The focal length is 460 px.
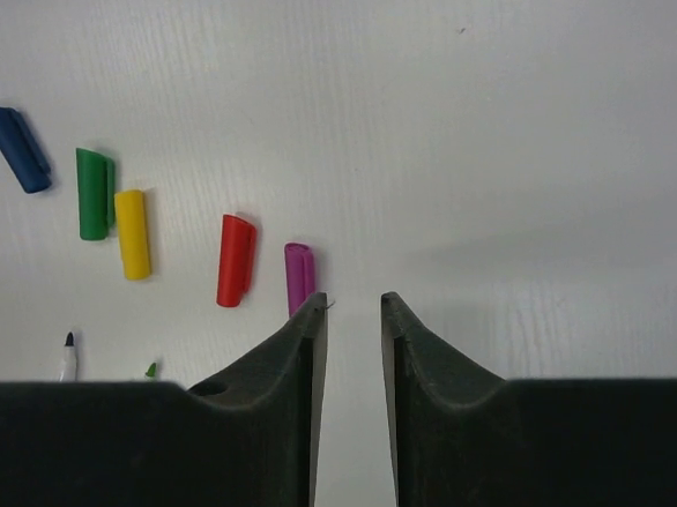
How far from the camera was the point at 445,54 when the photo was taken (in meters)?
0.181

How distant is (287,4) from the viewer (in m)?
0.188

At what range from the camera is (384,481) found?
220 millimetres

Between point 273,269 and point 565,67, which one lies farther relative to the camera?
point 273,269

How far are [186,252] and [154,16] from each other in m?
0.104

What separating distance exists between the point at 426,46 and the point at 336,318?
123 mm

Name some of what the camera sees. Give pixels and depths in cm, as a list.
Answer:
- purple cap (299, 273): 19.9 cm

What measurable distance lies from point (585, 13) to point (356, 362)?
0.173 m

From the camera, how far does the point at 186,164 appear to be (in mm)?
208

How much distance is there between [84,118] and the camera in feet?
0.695

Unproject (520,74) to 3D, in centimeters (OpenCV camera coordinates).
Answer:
(7.3, -7.2, 17.8)

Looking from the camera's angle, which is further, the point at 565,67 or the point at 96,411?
the point at 565,67

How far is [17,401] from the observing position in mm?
35

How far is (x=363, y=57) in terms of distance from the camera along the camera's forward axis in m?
0.187

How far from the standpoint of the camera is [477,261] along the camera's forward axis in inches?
7.65

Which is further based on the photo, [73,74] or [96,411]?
[73,74]

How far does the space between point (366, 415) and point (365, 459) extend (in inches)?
0.92

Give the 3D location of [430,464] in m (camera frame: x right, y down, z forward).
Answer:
(0.012, 0.028, 0.060)
